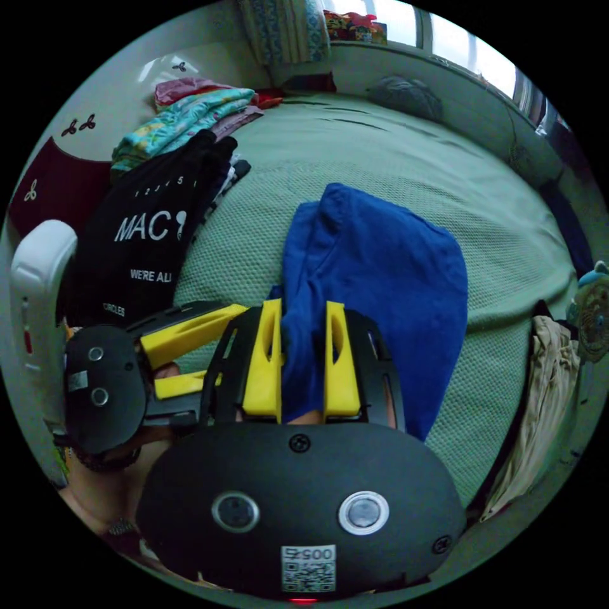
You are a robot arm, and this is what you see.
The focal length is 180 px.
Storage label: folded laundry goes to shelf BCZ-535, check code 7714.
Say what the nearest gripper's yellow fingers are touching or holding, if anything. Blue fabric
So how far away from us is the spot at pixel (236, 286) in this picture? (Unit: millimeters) Just the number. 246
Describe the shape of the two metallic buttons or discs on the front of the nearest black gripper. Round, like circles
What is the distance between the camera and the spot located at (380, 266)? (Unit: millimeters) Just the number. 208
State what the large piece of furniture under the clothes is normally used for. It is normally used for sleeping or resting on.
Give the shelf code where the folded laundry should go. The folded laundry should go to shelf BCZ-535.
